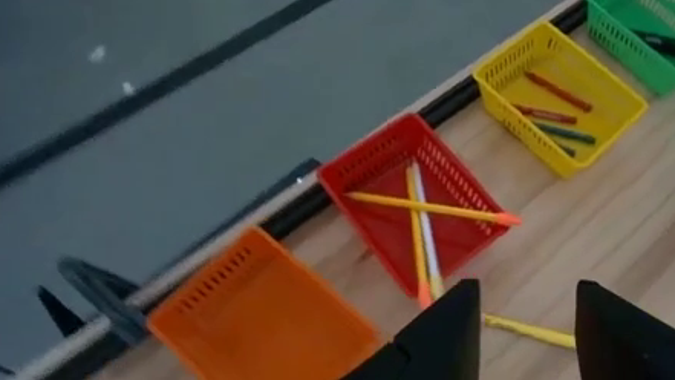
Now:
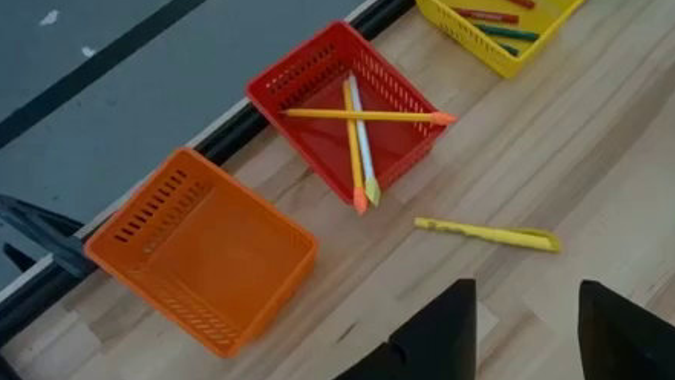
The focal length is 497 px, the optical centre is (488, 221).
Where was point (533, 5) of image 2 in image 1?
[590, 108]
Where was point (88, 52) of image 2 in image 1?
[129, 89]
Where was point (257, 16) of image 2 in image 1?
[296, 68]
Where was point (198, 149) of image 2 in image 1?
[262, 225]
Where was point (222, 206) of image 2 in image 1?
[279, 282]
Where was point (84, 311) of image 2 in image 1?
out of view
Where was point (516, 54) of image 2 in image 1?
[574, 155]
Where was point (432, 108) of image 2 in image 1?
[497, 207]
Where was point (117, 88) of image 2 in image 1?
[152, 125]
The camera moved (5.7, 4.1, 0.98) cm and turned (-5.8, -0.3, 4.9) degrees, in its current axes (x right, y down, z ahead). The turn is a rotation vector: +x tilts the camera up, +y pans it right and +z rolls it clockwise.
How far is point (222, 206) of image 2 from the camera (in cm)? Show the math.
Same point in image 1: (279, 282)
Lens distortion: small
With the camera's turn undone = (279, 282) rotated by (5.8, 0.3, -4.9) degrees = (288, 249)
Disparity in x = 288 − 222 = 66 px
Pixels from centre = 288 − 488 = -200 px
Depth = (focal length × move right − pixels from centre × move ahead) / disparity = (497 × 5.7 − (-200) × 0.98) / 66 = (2832.9 − (-196)) / 66 = 3028.9 / 66 = 45.9 cm
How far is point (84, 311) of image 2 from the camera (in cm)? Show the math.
Same point in image 1: out of view, so can't triangulate
Depth by eye ≈ 42.4 cm
